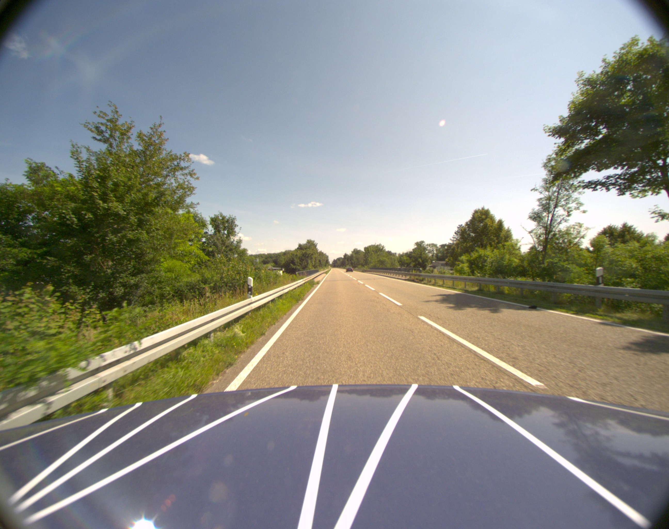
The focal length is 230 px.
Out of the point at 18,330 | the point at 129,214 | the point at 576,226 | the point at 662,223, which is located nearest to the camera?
the point at 18,330

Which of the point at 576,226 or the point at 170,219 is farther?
the point at 576,226

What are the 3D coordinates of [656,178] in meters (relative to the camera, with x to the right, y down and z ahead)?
(13.50, -3.71, 9.88)

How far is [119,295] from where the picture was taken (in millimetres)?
9193

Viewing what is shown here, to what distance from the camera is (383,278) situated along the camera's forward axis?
1123 inches

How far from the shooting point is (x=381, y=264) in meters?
62.2

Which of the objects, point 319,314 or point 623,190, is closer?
point 319,314

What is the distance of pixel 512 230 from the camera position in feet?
95.4

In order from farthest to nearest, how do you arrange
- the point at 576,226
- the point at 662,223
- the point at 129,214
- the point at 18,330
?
the point at 576,226, the point at 662,223, the point at 129,214, the point at 18,330

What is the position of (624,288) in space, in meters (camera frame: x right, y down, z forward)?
(10.85, 0.80, 8.81)

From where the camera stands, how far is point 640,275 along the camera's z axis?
14036mm

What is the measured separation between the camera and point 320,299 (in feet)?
40.1

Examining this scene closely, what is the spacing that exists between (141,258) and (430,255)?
1978 inches

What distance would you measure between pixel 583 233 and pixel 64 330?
27662mm

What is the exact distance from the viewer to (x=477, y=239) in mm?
30296

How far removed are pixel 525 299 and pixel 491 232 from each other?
25137 mm

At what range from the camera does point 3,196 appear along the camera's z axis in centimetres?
1305

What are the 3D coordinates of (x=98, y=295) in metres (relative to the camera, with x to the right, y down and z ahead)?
(-7.71, 0.91, 7.63)

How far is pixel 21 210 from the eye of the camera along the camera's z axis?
1396 cm

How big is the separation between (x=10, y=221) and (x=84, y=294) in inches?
439

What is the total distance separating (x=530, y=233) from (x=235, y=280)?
22920 mm

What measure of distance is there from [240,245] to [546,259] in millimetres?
26250
